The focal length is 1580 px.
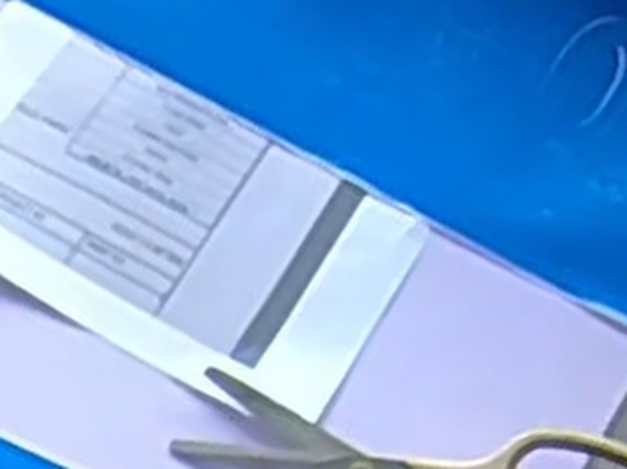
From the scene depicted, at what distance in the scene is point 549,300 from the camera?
639 millimetres

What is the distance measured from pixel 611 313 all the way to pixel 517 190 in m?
0.071

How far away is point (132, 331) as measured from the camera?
24.35 inches

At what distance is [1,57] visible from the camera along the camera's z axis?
0.671 metres

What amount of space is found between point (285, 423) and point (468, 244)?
0.114 meters

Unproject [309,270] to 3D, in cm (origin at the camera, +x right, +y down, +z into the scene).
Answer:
(-0.2, 1.5, 64.0)

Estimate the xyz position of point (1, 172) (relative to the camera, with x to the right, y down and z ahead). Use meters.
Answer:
(-0.128, -0.026, 0.647)

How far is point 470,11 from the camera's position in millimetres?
707

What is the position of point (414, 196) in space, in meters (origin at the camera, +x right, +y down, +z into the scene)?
(0.043, -0.016, 0.670)

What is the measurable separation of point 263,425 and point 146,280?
0.262 ft

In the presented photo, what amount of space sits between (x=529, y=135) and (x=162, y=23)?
16.8cm

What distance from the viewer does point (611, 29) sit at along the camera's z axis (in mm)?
703

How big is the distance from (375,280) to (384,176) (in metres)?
0.056

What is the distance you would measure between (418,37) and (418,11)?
14 mm

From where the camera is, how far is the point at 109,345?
614 mm

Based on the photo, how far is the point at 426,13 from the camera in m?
0.704

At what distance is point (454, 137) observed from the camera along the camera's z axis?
68.2cm

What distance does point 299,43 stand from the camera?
2.282 feet
